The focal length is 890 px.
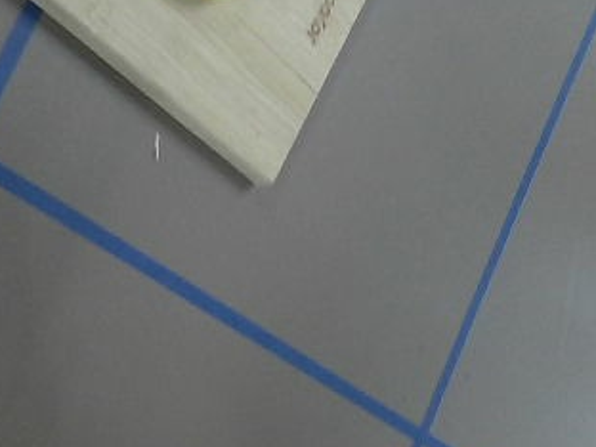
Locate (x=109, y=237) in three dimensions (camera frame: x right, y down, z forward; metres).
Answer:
(-0.102, 0.008, 0.473)

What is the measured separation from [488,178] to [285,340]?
21.7 centimetres

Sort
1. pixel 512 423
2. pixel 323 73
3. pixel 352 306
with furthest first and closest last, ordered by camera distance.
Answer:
pixel 512 423, pixel 352 306, pixel 323 73

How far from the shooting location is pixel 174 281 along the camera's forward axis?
1.647ft

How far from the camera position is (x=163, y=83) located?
0.473 meters

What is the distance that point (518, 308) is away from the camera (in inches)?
28.10

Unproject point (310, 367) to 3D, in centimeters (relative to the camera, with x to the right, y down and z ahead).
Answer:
(0.8, 9.3, 57.5)

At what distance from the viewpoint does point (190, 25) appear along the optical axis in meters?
0.481

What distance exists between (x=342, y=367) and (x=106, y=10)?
28.1cm

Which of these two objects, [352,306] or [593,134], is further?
[593,134]

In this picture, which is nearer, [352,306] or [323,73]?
[323,73]

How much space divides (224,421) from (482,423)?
24.9 cm

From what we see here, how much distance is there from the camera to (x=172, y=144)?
0.496m

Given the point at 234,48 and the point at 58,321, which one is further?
the point at 234,48

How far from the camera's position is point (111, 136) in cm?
47.0

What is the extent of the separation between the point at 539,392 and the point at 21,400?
45.1 cm

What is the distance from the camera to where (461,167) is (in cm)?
65.7

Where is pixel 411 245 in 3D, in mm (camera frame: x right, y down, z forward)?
(78, 16, 629)

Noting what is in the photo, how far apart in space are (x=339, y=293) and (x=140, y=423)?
16.3 cm

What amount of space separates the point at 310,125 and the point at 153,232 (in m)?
0.130

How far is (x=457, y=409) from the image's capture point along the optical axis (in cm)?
67.4

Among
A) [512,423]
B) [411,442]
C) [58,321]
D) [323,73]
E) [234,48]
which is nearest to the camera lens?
[58,321]

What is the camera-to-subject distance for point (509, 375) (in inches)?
28.05
